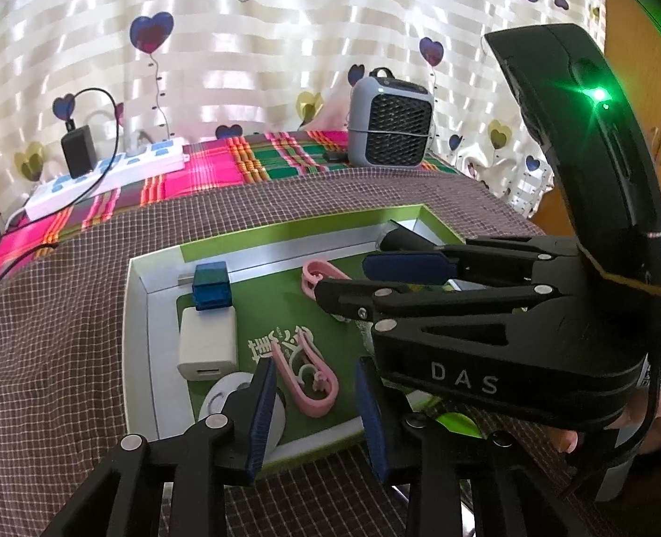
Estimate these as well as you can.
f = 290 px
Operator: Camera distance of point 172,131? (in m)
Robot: 0.372 metres.
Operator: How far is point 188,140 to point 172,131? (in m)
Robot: 0.033 metres.
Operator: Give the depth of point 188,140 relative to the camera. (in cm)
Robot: 39.8 centimetres.
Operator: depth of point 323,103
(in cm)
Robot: 44.1 centimetres.
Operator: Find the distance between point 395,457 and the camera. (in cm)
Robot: 6.2 centimetres.
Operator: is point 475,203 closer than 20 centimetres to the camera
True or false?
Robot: False.
